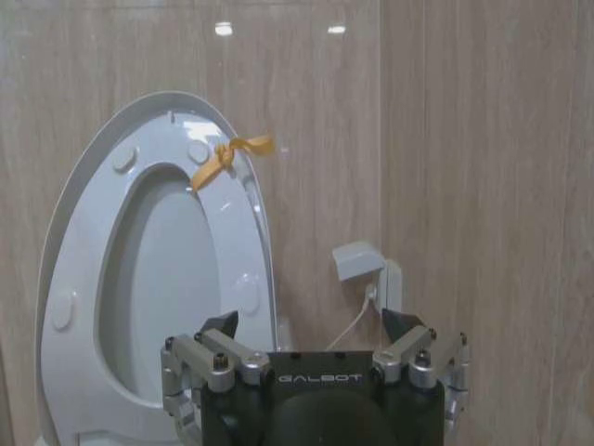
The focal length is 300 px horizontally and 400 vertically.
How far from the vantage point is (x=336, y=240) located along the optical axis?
32.21 inches

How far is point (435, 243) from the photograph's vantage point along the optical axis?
521 mm

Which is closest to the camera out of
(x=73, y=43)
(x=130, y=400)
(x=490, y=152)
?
(x=490, y=152)

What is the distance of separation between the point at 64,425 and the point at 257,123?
605 mm

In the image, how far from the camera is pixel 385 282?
667mm

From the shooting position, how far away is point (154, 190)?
1.772 ft

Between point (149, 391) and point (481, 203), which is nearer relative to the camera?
point (481, 203)

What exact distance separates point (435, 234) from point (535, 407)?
244 mm

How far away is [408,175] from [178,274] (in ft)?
1.573

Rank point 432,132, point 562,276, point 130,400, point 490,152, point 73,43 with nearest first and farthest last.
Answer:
point 562,276
point 490,152
point 130,400
point 432,132
point 73,43

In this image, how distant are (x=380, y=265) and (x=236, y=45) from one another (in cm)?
55.0

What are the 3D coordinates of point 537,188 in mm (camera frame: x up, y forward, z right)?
(30, 309, 246)

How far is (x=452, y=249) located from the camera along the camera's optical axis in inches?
18.45

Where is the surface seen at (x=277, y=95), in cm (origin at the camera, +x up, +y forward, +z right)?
(25.9, 78.6, -6.2)

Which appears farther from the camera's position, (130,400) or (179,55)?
(179,55)

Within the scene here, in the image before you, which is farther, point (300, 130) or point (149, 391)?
point (300, 130)

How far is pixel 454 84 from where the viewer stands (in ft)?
1.487

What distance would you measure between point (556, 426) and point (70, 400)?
641mm

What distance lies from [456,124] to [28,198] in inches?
38.90

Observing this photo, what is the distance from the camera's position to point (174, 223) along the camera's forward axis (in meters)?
0.545

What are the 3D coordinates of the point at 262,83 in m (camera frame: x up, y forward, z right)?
(0.281, 0.782, -0.103)

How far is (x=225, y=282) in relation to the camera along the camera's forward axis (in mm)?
483

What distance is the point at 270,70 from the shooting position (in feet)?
2.558
